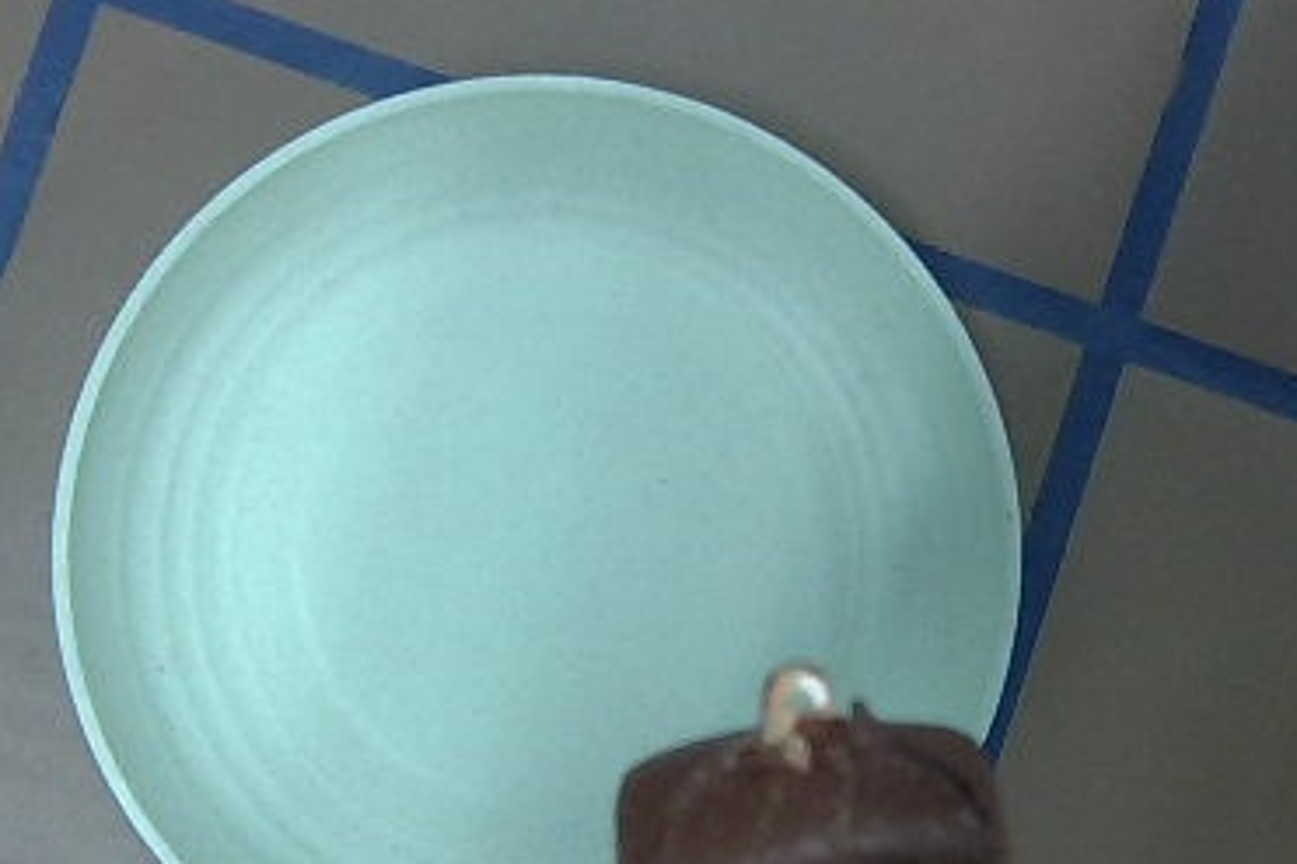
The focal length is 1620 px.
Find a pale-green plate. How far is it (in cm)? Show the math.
Location: (533, 414)
Edge pixels: (151, 843), (881, 223)
Span in the image = sqrt((881 - 151)^2 + (843 - 223)^2) = 958 px
Real span: about 19.8 cm
Distance from the camera = focal length * real span / span in the image = 1620 * 19.8 / 958 = 33.5 cm
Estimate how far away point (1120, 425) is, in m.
0.37
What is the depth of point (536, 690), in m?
0.36
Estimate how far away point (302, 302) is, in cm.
34.7
